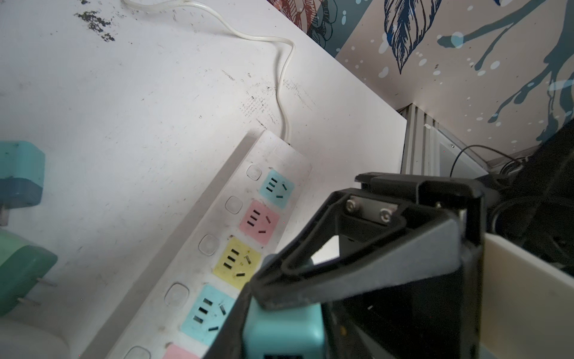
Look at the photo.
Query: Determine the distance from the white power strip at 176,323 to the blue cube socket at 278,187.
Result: Around 14.4 cm.
